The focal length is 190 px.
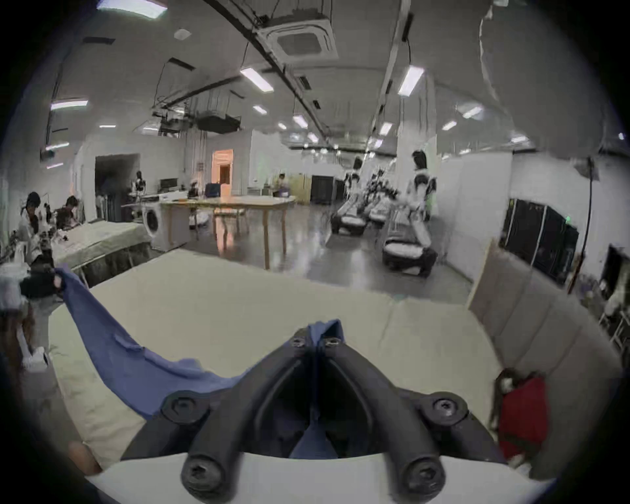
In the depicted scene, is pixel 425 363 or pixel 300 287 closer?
pixel 425 363

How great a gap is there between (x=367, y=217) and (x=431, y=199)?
1.67 meters

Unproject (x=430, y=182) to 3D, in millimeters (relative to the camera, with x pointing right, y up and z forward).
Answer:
(1320, 790, 1765)

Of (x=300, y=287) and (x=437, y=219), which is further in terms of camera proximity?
(x=437, y=219)

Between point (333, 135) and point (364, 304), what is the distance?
901.5 cm

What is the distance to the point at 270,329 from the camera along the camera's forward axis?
61.0 cm

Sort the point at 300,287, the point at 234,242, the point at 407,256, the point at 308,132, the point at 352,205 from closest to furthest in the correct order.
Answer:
the point at 300,287 < the point at 407,256 < the point at 234,242 < the point at 352,205 < the point at 308,132

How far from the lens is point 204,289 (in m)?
0.78

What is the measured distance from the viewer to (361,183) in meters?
3.34

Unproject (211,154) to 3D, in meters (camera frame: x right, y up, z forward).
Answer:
(-4.424, 4.185, 6.434)

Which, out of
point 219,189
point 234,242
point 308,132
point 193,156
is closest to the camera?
point 219,189

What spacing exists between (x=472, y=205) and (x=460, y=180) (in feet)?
1.64

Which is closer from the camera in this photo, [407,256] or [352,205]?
[407,256]

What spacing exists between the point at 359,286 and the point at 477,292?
123.6cm

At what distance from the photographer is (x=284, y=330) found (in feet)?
2.03

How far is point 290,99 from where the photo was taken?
241.44 inches

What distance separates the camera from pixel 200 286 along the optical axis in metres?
0.80

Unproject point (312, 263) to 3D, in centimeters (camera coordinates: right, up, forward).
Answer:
(-3.5, -14.3, 234.1)

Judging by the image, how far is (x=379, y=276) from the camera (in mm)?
2108

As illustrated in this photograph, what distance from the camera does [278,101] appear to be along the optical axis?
630.5 centimetres

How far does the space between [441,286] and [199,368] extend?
238.8 cm

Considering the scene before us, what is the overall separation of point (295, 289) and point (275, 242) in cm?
222.4

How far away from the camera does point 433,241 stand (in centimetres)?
301.2
